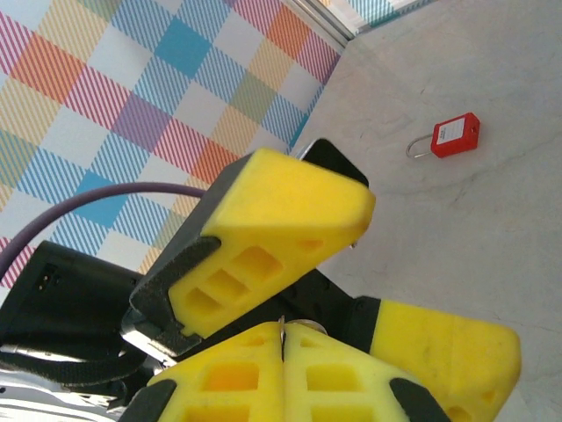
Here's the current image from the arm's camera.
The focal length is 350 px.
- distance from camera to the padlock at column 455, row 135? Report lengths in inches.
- roughly 15.2 in
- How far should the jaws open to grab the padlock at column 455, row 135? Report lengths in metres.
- roughly 0.040 m
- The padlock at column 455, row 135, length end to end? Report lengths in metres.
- roughly 0.096 m
